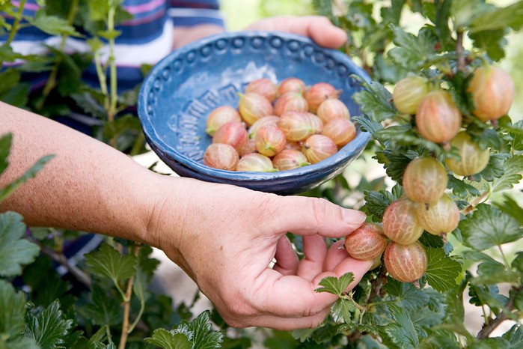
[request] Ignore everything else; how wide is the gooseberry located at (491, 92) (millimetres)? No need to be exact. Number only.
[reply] 25
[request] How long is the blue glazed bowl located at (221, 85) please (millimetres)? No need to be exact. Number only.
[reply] 175
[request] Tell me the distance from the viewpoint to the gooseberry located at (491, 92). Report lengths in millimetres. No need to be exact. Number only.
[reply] 367
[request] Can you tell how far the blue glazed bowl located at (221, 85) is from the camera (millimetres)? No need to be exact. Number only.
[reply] 636
